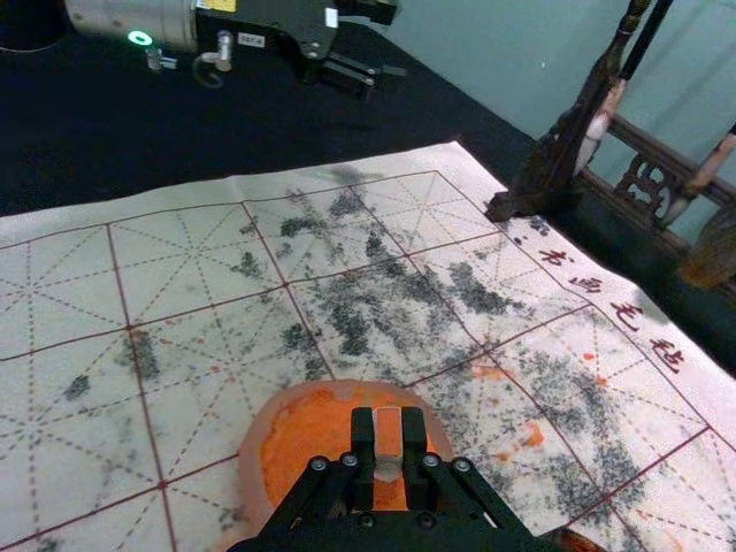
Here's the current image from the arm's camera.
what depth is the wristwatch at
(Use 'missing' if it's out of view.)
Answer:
missing
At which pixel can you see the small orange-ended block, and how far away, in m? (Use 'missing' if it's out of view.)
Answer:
column 389, row 435, 0.147 m
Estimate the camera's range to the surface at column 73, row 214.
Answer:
0.329 m.
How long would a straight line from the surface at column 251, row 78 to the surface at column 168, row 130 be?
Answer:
0.155 m.
